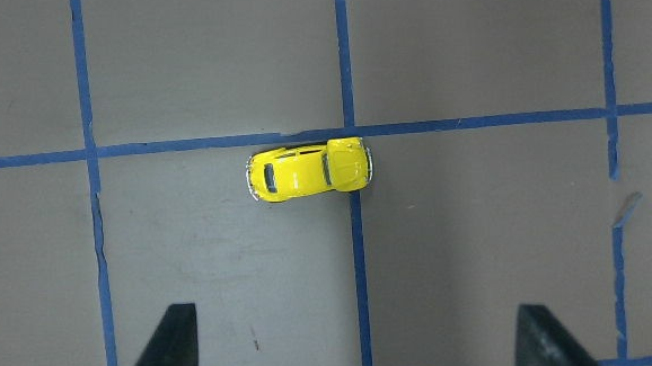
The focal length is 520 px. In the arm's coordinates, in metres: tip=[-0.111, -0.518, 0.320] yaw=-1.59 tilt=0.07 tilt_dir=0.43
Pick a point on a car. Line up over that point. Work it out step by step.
Car: pixel (309, 170)
Going straight down, the gripper lands at: (336, 179)
Error right in the image ≈ -0.023 m
Error up in the image ≈ 0.009 m
Image right, in the arm's axes = (cos(yaw), sin(yaw)) = (cos(-1.59), sin(-1.59)) = (-0.019, -1.000)
Image up, in the arm's axes = (-sin(yaw), cos(yaw)) = (1.000, -0.019)
Move = error right × image right + error up × image up = -0.023 × (-0.019, -1.000) + 0.009 × (1.000, -0.019) = (0.009, 0.023) m
Goal = tip + move = (-0.111, -0.518) + (0.009, 0.023) = (-0.102, -0.495) m
Length of the move = √(0.009² + 0.023²) = 0.025 m
Already lined up (within 0.02 m)? 0.025 ≥ 0.02, so no
